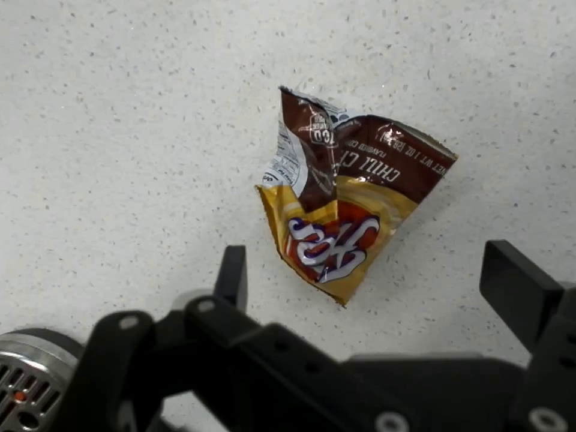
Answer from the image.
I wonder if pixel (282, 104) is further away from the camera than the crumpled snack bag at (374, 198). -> No.
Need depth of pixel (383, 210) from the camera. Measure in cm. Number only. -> 27.5
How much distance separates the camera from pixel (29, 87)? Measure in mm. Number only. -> 296
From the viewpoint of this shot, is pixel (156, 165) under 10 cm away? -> No.
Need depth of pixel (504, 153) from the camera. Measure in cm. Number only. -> 26.6
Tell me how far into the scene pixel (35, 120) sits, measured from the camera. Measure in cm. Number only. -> 30.5
